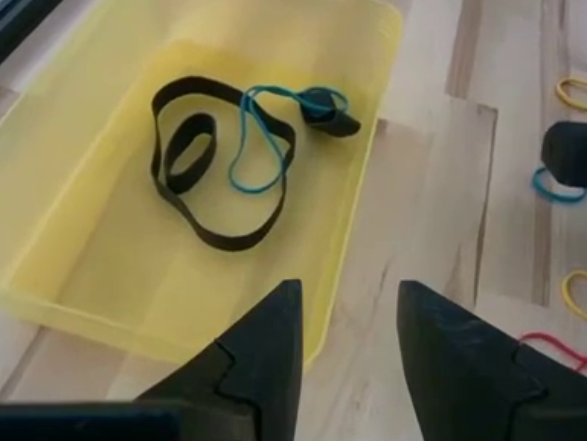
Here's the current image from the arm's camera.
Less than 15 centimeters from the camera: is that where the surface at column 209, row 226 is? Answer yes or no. No.
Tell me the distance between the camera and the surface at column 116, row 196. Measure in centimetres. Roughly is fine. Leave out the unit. 31
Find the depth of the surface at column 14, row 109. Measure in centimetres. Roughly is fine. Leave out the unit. 26
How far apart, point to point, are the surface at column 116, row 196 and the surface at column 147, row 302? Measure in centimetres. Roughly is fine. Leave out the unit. 8
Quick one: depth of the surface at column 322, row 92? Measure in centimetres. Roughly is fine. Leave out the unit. 35
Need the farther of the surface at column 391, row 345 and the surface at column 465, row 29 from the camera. surface at column 465, row 29
